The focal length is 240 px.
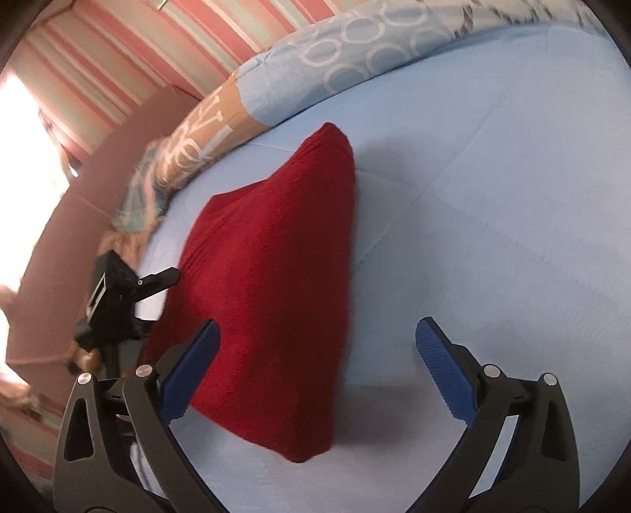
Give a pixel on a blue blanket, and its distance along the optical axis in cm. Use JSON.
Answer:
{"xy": [355, 47], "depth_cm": 35.5}

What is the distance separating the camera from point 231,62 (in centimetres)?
113.3

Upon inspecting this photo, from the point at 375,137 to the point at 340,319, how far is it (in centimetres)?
23.0

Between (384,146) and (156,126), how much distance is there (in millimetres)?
1506

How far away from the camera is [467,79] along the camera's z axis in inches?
9.13

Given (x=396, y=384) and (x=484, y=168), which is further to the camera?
(x=484, y=168)

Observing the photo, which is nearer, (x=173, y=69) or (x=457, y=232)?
(x=457, y=232)

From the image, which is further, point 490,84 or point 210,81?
point 210,81

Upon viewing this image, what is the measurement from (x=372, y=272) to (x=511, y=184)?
0.132m

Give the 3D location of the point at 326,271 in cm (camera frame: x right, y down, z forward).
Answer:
(0.7, 1.2, 15.6)

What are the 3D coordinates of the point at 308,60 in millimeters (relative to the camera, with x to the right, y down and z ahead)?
(-16, -414, 404)

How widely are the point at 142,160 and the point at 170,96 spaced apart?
0.640 metres

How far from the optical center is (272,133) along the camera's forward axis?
52.3cm

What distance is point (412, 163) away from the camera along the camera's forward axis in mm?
209

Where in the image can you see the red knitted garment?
[275, 276]

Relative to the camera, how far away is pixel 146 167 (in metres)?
0.929

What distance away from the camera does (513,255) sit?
115 mm

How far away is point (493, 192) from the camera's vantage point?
0.469ft

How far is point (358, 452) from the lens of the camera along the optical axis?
107 mm
